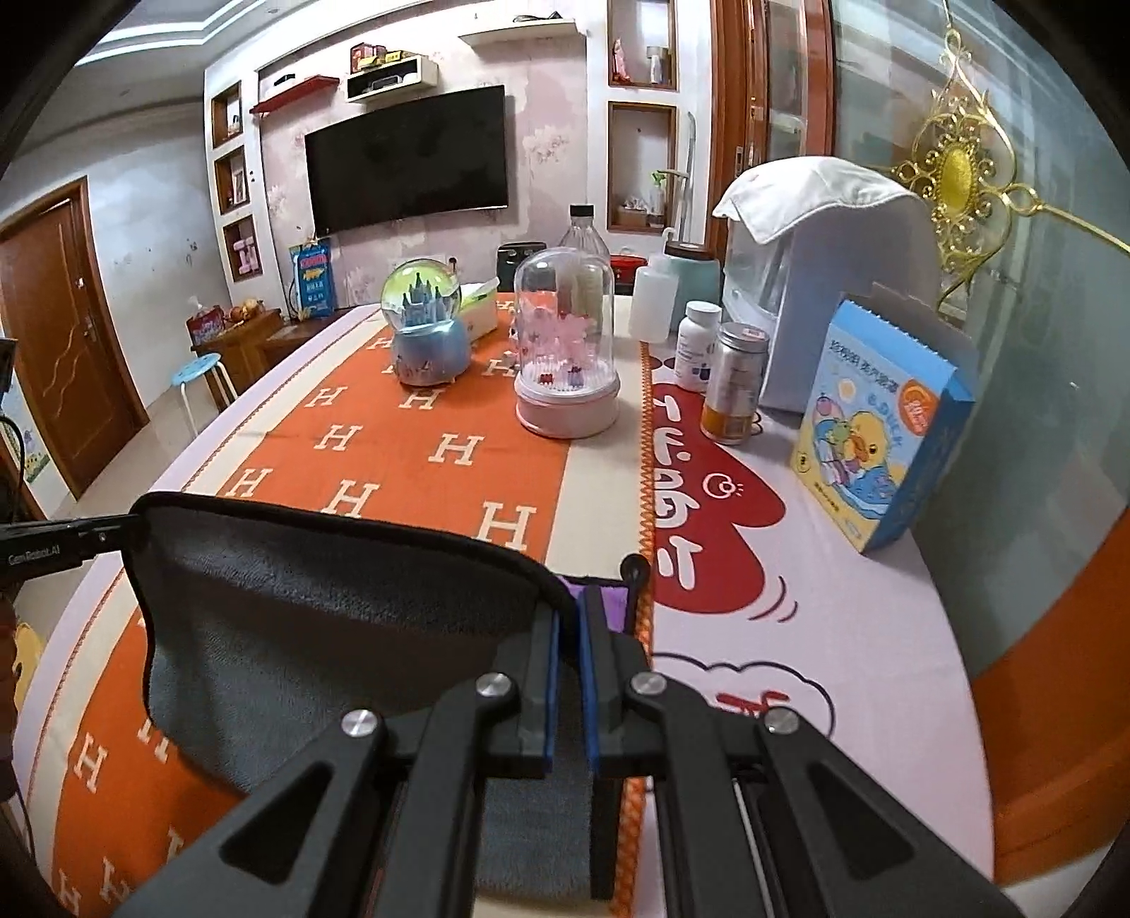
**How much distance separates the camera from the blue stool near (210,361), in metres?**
1.513 m

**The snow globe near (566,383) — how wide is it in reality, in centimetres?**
9.3 cm

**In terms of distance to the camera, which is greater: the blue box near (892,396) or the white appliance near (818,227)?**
The white appliance

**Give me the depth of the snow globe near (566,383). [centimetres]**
40.4 cm

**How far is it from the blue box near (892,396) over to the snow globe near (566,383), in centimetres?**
28.7 cm

